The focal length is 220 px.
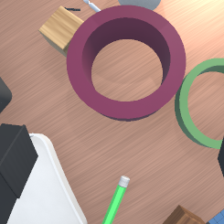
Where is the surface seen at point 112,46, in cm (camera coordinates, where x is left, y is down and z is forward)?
(0.0, -7.1, 22.8)

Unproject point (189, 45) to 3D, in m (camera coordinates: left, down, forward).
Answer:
(-0.086, -0.073, 0.221)

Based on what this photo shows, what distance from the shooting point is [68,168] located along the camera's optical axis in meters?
0.221

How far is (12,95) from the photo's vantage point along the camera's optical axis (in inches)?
9.18

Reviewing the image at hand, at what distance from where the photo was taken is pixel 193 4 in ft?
0.739

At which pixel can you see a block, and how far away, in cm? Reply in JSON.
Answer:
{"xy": [60, 29], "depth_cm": 19.5}

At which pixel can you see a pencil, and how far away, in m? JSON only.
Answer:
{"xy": [110, 214], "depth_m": 0.204}

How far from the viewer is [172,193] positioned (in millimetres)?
209

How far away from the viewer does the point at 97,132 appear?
0.726 feet

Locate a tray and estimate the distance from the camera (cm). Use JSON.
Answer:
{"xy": [42, 205], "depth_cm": 21.6}

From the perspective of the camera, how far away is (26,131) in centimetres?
9.6

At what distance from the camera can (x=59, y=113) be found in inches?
8.91

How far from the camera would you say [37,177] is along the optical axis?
219mm
